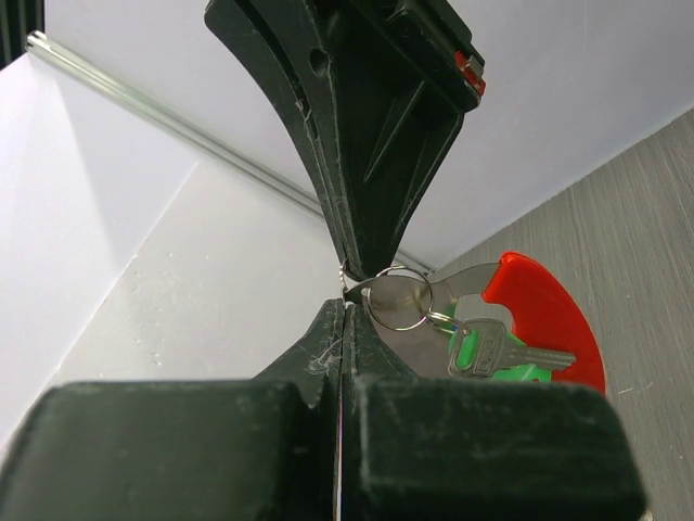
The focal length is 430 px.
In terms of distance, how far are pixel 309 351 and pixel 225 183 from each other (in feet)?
2.778

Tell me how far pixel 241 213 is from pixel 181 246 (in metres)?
0.148

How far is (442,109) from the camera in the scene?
0.550 feet

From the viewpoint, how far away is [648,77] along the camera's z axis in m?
0.621

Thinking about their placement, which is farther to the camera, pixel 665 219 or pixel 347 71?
pixel 665 219

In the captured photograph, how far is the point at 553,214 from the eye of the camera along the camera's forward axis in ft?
2.386

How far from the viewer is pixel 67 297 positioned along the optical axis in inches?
25.69

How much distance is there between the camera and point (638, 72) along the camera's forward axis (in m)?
0.618

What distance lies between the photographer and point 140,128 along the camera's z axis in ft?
2.759

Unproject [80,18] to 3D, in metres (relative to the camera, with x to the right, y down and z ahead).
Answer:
(-0.478, -0.435, 0.752)

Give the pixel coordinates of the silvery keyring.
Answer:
(397, 300)

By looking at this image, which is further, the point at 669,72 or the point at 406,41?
the point at 669,72

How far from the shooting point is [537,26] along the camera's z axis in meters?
0.602

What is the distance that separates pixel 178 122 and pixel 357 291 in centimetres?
85.6

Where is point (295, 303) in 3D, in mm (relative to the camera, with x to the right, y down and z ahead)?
(-104, 82, 850)

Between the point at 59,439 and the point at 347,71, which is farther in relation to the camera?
the point at 347,71

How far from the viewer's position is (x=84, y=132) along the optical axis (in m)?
0.780

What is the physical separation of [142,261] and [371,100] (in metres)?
0.684
